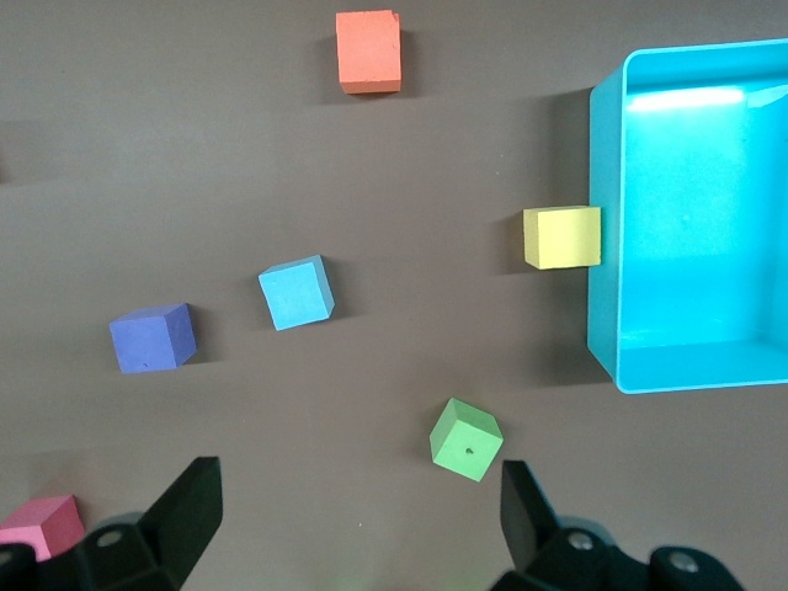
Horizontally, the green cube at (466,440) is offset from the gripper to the right.
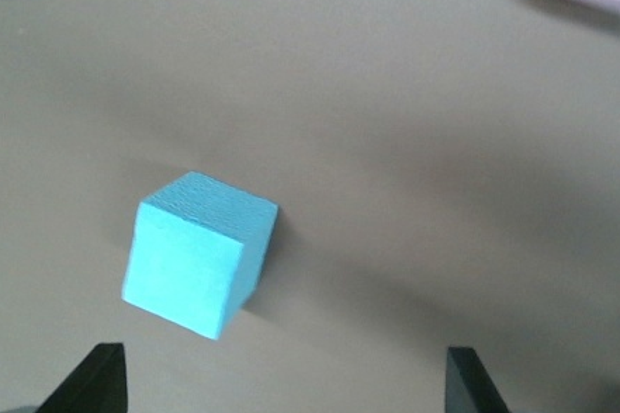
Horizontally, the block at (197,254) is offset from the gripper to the left.
